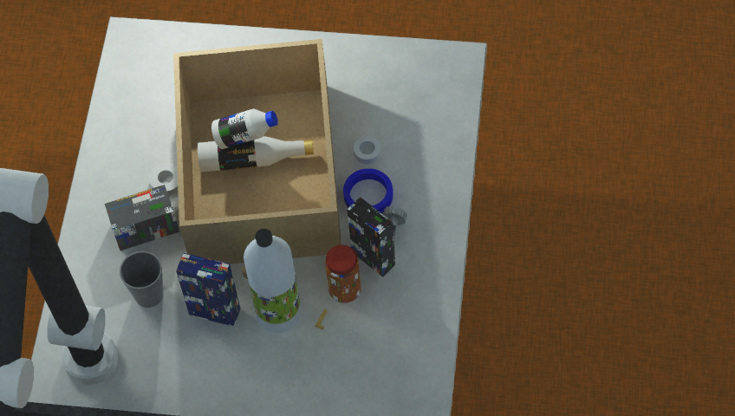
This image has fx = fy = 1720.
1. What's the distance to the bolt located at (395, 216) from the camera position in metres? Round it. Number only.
3.4
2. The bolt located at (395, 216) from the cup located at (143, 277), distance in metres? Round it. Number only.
0.5
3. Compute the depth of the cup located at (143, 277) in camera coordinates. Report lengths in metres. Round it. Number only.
3.4
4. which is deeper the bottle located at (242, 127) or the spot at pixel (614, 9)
spot at pixel (614, 9)
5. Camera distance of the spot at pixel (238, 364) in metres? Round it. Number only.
3.3
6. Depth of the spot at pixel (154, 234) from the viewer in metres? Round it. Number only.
3.4
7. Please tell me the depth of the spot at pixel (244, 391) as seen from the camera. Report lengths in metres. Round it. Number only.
3.3
